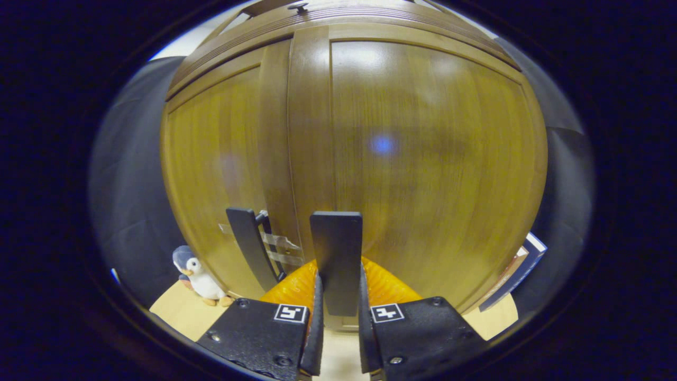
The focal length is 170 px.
Prompt: Where along the depth axis is the surface at (290,82), counting from the camera?
(1) 0.058 metres (2) 0.032 metres (3) 0.105 metres (4) 0.018 metres
Response: 3

Prompt: what is distance of the surface at (222,270) to the camera
(1) 0.231 metres (2) 0.413 metres
Response: 1

Prompt: the surface at (404,156) vs the surface at (301,206), which is further away
(1) the surface at (404,156) (2) the surface at (301,206)
Response: 2

Prompt: Work out how far the surface at (218,155) is from the camera's viewpoint.
(1) 0.257 metres (2) 0.141 metres
Response: 2

Prompt: I need to know: is the surface at (302,107) over 0.19 metres from the camera?
(1) Yes (2) No
Response: 2

